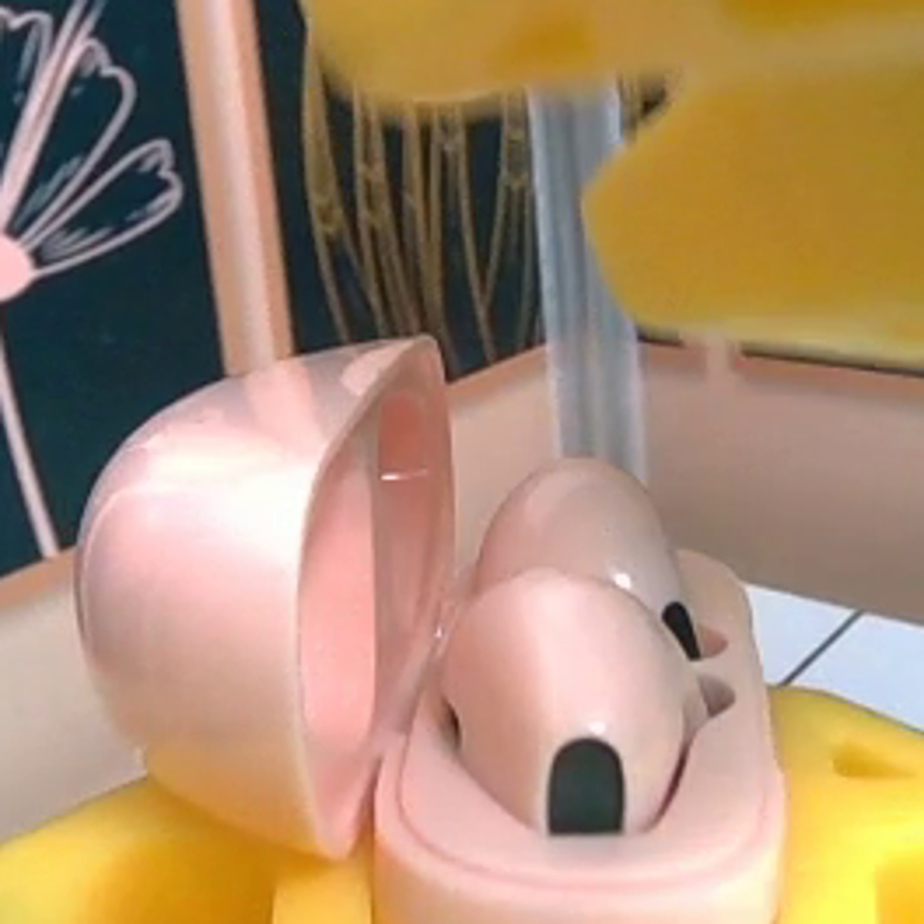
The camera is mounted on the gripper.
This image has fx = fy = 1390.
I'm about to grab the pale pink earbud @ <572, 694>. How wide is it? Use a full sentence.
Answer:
The real width of the pale pink earbud @ <572, 694> is roughly 0.5 in.
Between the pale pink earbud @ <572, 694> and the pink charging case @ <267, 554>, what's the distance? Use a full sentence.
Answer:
The direct distance between the pale pink earbud @ <572, 694> and the pink charging case @ <267, 554> works out to 0.6 in.
